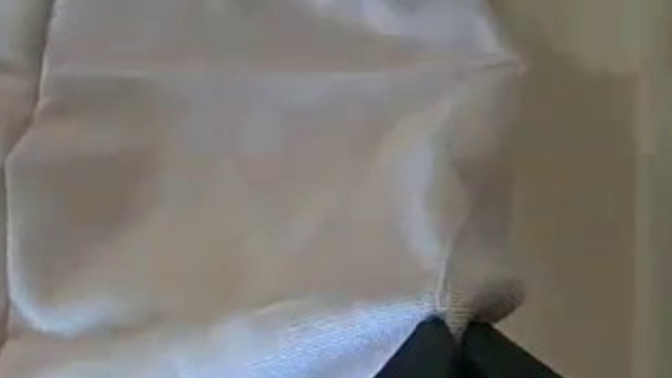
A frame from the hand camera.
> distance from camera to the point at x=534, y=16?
around 0.281 metres
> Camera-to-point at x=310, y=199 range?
around 0.262 metres
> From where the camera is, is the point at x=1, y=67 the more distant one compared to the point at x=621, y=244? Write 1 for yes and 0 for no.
1
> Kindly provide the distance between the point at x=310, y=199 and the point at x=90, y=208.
around 0.087 metres
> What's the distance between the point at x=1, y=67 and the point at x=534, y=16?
around 0.220 metres
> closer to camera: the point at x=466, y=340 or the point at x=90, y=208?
the point at x=466, y=340
